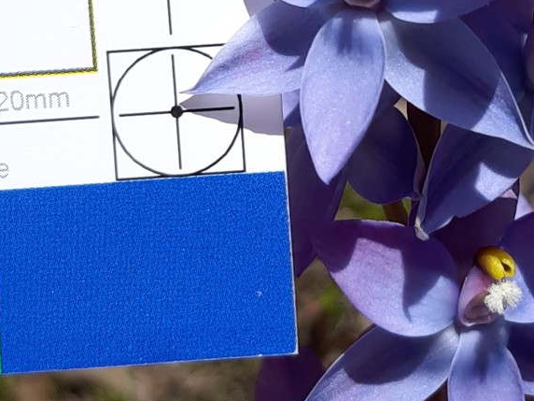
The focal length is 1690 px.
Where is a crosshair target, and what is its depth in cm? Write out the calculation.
Location: (173, 116)
Edge pixels: (134, 58), (209, 169)
Size in pixels = sqrt((209 - 134)^2 + (169 - 58)^2) = 134 px
True size ≈ 1.1 cm
Distance = focal length * true size / size in pixels = 1690 * 1.1 / 134 = 13.9 cm
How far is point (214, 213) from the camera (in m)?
0.137
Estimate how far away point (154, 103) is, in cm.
13.7
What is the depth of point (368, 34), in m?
0.117
